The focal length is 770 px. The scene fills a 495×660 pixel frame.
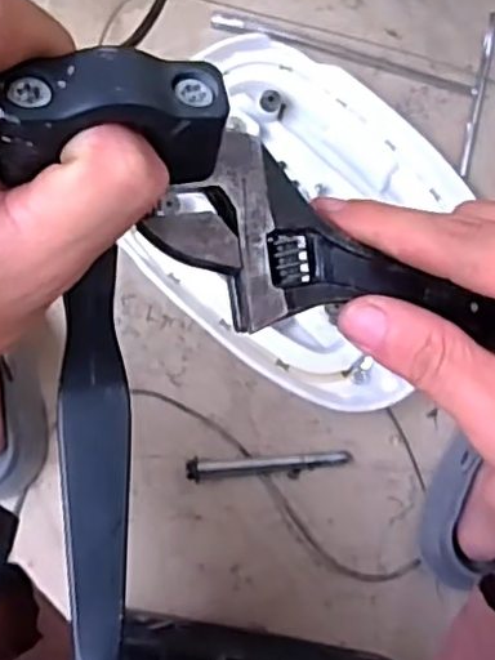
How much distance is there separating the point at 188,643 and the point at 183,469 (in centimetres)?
15.0

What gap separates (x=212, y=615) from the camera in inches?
27.70

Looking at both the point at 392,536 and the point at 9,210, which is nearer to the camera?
the point at 9,210

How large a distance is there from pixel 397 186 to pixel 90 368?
58.1 cm

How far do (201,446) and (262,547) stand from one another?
0.11 metres

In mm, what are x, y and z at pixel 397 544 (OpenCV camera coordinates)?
(138, 196, 721)

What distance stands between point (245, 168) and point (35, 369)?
1.758 ft

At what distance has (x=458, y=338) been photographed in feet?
0.72

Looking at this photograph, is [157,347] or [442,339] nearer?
[442,339]

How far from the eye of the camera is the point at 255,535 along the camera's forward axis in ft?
2.34

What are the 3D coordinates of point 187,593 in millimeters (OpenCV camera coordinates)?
(-53, 231, 697)

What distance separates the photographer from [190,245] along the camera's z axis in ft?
0.68

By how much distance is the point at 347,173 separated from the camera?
2.441 ft

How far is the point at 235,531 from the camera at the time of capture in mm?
711

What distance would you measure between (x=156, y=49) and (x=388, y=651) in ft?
2.01

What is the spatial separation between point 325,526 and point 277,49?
452mm

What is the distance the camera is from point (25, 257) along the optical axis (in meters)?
0.17

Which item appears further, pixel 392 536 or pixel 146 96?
pixel 392 536

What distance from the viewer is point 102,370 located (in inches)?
7.90

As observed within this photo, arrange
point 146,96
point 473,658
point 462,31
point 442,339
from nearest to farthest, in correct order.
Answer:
point 146,96
point 442,339
point 473,658
point 462,31

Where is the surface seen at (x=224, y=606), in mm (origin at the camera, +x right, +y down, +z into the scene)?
(-20, 246, 707)

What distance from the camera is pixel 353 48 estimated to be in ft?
2.51

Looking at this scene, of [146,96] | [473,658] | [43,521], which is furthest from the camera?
[43,521]
